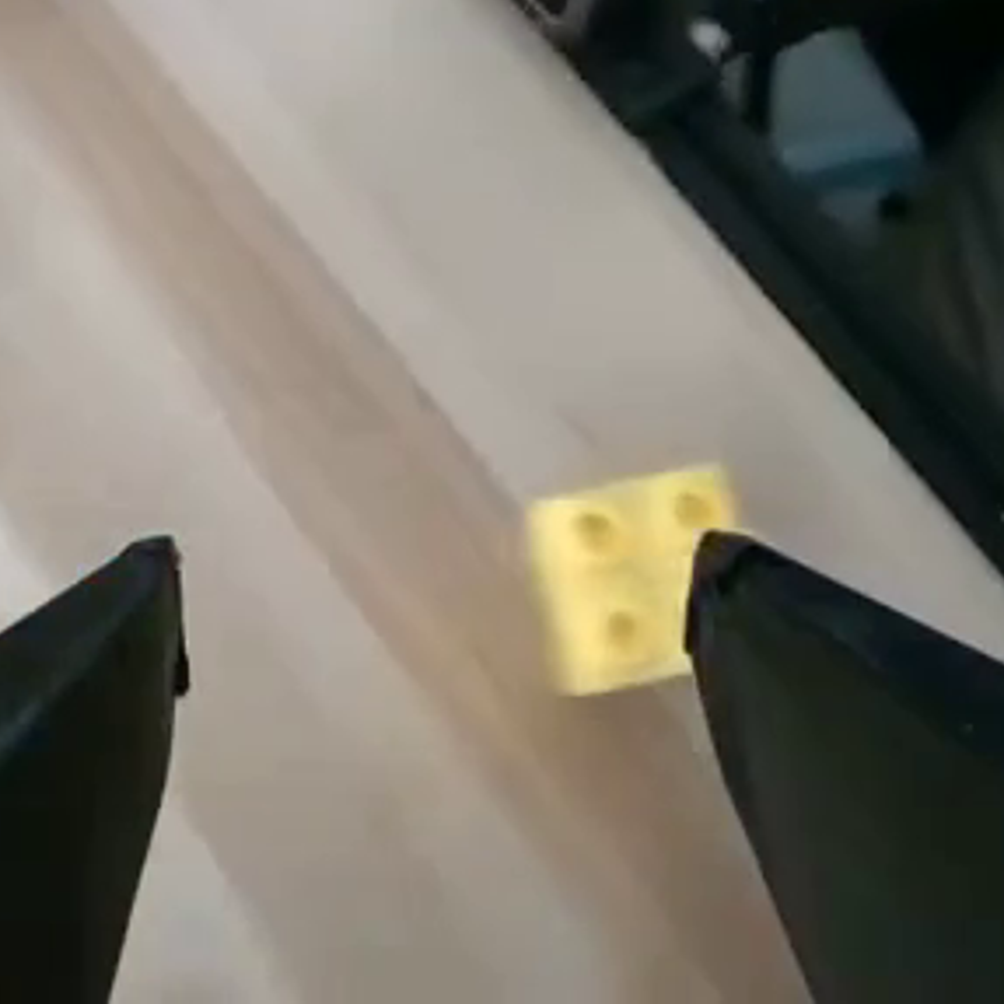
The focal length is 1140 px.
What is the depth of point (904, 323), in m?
0.22
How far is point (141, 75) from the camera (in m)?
0.23
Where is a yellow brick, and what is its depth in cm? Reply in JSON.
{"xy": [613, 533], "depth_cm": 19.3}
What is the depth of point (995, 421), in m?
0.21
